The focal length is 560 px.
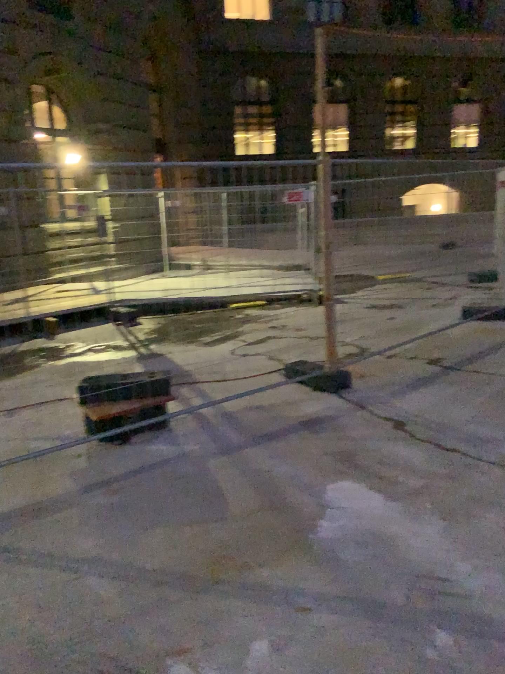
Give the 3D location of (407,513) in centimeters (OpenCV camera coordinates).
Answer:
(82, 96, 292)

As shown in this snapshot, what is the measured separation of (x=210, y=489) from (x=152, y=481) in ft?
1.26

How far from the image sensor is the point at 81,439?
161 inches

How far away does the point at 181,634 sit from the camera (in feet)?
7.11

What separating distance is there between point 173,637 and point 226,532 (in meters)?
0.74

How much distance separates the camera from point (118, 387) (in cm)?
423

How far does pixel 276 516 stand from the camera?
298 cm

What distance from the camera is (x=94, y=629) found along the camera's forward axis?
7.27ft

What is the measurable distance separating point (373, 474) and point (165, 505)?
4.09 feet

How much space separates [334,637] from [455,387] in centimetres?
310

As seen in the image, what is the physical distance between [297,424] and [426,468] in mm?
1092

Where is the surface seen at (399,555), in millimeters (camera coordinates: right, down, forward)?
(684, 1040, 2574)

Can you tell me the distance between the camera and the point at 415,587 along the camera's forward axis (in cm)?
235

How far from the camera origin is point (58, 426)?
4.29m

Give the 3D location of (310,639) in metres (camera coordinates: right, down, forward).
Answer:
(0.22, 1.17, 2.10)

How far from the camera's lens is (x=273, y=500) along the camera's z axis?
3135mm

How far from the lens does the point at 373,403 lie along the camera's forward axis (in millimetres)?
4547
